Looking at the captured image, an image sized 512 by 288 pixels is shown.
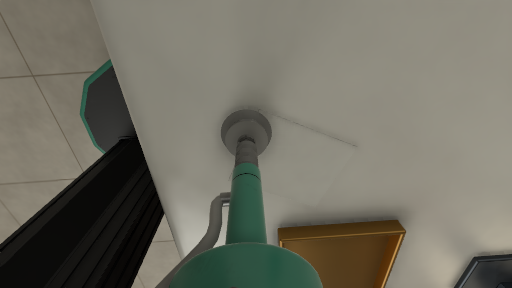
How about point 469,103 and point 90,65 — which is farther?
point 90,65

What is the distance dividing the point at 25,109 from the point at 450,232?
1663mm

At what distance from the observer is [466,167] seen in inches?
8.61

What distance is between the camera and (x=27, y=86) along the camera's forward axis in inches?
41.22

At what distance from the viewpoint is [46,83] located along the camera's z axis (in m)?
1.04

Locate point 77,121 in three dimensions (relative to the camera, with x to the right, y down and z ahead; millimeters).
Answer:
(-941, -119, 1138)

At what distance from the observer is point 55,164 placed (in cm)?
125.4

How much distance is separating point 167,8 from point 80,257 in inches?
20.13

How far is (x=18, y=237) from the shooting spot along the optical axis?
48.1 cm

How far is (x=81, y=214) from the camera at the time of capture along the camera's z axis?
53.3 cm

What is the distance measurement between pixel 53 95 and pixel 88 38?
363 mm

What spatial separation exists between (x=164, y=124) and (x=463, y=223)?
35.2cm

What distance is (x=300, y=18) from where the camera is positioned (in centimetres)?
15.2

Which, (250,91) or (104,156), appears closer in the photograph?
(250,91)

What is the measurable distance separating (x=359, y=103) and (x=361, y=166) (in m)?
0.07

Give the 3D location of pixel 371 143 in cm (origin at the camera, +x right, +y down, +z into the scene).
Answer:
(10.8, 0.0, 20.2)

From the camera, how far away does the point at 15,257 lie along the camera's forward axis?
1.429 ft

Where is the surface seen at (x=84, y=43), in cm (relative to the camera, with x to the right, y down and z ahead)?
(-77.0, -45.1, 97.0)

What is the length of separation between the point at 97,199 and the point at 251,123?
610mm

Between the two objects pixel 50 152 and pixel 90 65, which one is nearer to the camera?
pixel 90 65

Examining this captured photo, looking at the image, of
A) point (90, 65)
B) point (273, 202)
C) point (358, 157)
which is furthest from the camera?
point (90, 65)

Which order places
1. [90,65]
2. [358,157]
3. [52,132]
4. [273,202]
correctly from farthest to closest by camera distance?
[52,132]
[90,65]
[273,202]
[358,157]

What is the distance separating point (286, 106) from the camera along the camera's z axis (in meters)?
0.18
